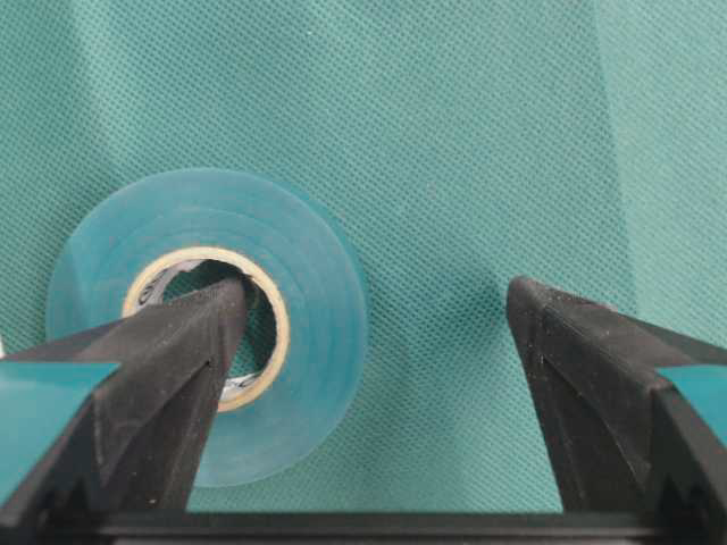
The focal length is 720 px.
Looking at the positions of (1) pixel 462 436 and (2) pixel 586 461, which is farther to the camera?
(1) pixel 462 436

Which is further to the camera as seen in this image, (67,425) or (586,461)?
(586,461)

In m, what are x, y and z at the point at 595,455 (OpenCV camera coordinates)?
(0.042, 0.032, 0.123)

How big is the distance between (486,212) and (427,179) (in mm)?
16

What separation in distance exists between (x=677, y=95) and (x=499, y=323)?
0.215 ft

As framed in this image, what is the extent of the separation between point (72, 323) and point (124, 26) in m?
0.070

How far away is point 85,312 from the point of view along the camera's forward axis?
159mm

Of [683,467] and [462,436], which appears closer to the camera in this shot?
[683,467]

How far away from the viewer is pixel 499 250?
0.169 meters

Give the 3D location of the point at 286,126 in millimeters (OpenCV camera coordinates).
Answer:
(-15, -33, 169)

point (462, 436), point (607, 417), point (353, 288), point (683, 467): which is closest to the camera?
point (683, 467)

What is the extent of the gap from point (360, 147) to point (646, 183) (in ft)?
0.218

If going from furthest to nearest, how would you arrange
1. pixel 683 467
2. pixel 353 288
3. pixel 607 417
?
pixel 353 288
pixel 607 417
pixel 683 467

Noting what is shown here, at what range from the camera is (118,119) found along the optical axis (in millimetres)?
171

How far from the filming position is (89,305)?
0.159 meters

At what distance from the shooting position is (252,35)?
16.7 cm

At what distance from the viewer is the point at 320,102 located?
16.8 cm

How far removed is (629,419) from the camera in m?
0.097

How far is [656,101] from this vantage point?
0.538 ft

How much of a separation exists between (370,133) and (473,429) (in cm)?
7.5

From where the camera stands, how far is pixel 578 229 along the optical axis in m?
0.168

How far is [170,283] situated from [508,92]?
9.1 cm

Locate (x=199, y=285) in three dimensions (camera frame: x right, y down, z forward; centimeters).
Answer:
(-3.6, 0.4, 17.3)
